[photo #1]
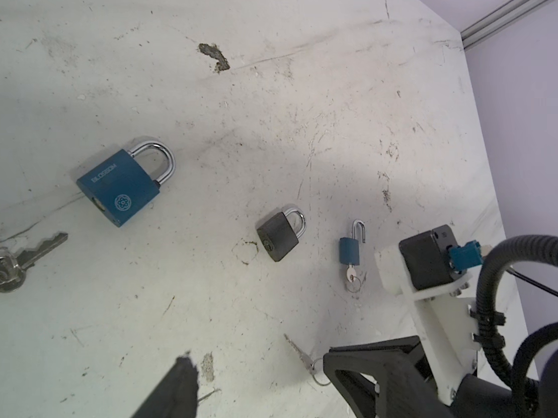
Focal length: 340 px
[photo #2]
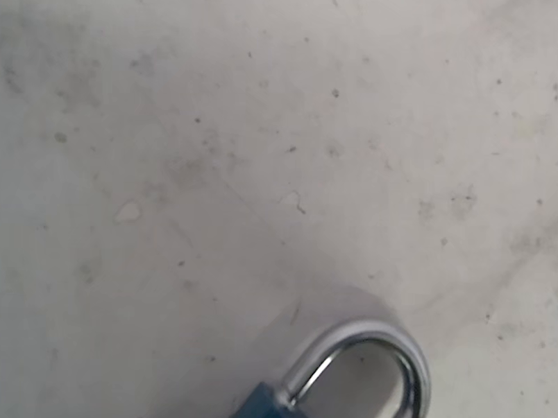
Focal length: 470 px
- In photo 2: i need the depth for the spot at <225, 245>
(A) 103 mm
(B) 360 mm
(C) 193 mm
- (A) 103 mm
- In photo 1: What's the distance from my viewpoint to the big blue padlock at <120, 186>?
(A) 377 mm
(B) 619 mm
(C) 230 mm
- (C) 230 mm
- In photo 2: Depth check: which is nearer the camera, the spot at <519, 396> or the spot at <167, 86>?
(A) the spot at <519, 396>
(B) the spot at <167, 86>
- (B) the spot at <167, 86>
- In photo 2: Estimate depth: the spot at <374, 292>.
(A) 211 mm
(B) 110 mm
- (B) 110 mm
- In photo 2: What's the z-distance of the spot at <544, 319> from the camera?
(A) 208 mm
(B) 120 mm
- (B) 120 mm
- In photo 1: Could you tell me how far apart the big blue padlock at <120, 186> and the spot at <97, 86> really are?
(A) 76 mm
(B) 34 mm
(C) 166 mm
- (A) 76 mm
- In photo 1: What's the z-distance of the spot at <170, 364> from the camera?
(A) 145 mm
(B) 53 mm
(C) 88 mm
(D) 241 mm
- (D) 241 mm
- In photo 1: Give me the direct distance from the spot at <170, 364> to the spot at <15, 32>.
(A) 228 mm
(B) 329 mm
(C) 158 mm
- (A) 228 mm
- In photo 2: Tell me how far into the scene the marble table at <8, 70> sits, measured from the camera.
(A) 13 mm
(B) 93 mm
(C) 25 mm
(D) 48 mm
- (B) 93 mm
